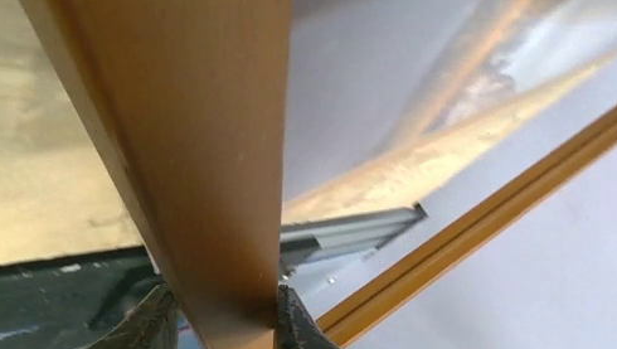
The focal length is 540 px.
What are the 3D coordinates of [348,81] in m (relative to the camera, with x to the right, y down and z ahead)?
(0.016, -0.038, 0.227)

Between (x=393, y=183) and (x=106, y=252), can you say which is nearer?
(x=106, y=252)

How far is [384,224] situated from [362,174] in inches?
8.53

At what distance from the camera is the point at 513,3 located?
0.249 m

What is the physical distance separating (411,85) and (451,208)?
36.6 centimetres

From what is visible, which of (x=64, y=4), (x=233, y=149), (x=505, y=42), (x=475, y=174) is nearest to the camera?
(x=64, y=4)

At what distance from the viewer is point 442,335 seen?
607 millimetres

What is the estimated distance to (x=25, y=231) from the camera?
19.9 cm

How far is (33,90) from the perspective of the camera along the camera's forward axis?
5.53 inches

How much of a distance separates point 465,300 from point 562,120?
0.208 metres

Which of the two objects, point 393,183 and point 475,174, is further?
point 475,174

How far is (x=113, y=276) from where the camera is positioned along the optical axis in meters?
0.290

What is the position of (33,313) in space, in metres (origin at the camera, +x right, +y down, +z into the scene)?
(-0.148, 0.074, 0.273)

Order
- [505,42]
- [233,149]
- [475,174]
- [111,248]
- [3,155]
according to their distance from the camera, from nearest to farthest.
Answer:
[233,149] < [3,155] < [111,248] < [505,42] < [475,174]

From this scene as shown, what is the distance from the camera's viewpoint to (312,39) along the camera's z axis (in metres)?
0.186

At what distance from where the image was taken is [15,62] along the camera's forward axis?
13.0 centimetres

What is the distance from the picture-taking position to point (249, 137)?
0.093 meters

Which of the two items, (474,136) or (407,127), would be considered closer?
(407,127)

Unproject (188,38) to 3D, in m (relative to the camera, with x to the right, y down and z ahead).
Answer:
(-0.016, -0.018, 0.070)

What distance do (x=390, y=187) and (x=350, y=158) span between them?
0.129 meters

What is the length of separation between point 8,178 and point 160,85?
12.1cm

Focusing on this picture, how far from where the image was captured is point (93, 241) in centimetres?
23.7

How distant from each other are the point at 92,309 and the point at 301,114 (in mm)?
183
